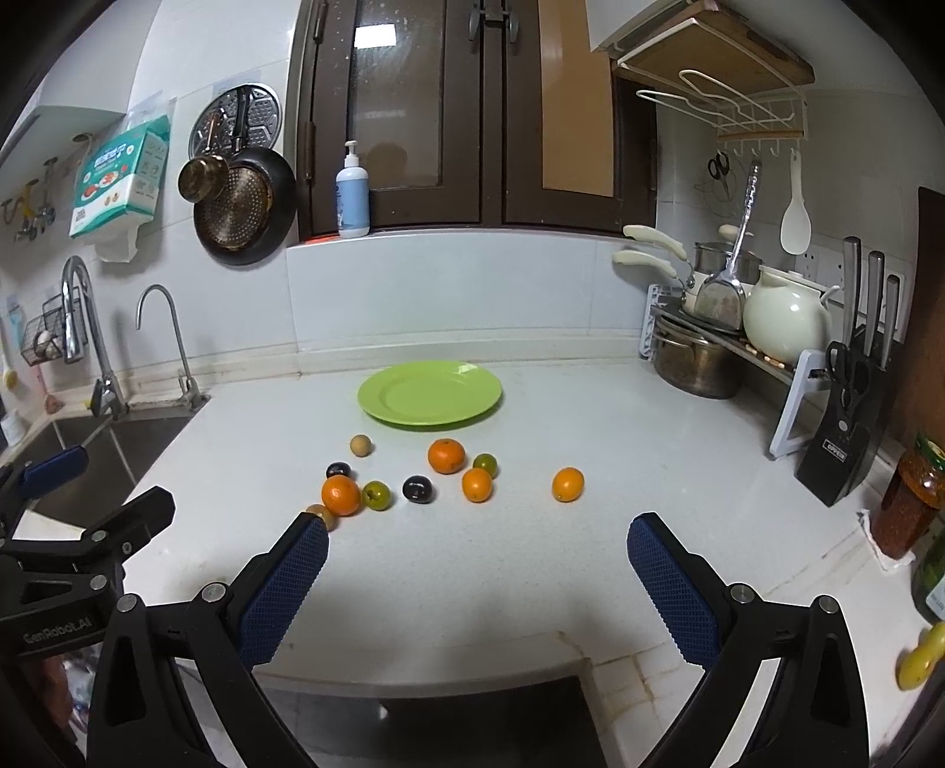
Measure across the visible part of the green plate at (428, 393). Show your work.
Actual size ≈ 21.5 cm
Edge pixels: (358, 396), (502, 390)
Apparent size = √((502 - 358)² + (396 - 390)²) = 144 px
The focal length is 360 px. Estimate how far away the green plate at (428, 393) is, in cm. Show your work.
Distance = focal length · actual size / apparent size = 360 · 21.5 / 144 = 53.8 cm
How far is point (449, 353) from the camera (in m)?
0.674
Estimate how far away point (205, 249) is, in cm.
49.3
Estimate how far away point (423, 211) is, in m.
0.614
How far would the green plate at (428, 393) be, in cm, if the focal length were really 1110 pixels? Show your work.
Distance = focal length · actual size / apparent size = 1110 · 21.5 / 144 = 165.7 cm
